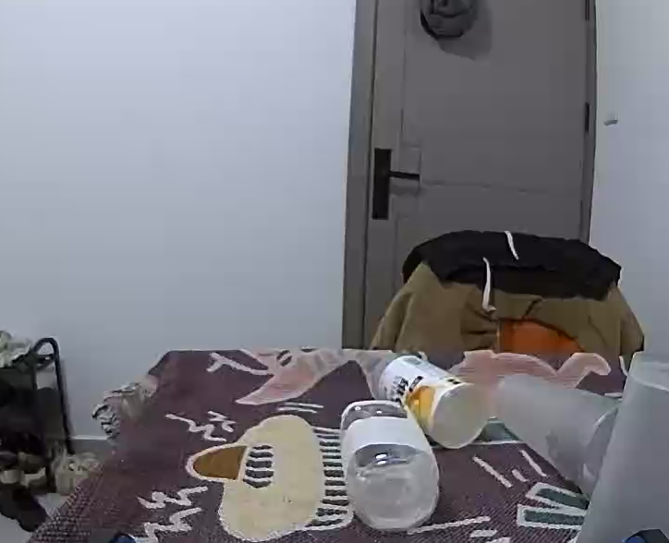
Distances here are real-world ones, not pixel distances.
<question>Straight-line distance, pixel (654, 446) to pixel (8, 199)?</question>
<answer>6.8 feet.</answer>
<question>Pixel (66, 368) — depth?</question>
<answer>6.1 feet.</answer>
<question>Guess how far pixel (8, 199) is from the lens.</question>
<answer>5.9 feet.</answer>
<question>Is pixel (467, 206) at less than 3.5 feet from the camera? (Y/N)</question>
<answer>N.</answer>
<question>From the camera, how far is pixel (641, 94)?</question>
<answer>5.2 feet.</answer>
